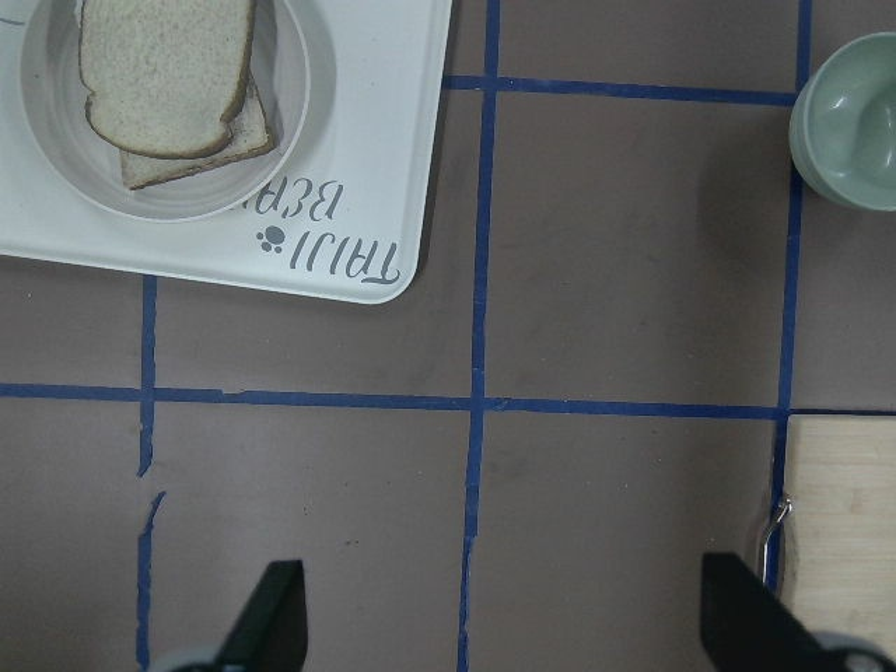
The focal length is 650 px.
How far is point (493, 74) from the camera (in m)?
0.475
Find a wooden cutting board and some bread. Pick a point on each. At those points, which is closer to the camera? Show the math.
Wooden cutting board: pixel (842, 455), depth: about 48.3 cm
Bread: pixel (163, 62), depth: about 42.3 cm
Depths: 42.3 < 48.3
Answer: bread
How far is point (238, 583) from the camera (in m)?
0.482
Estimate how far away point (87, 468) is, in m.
0.472
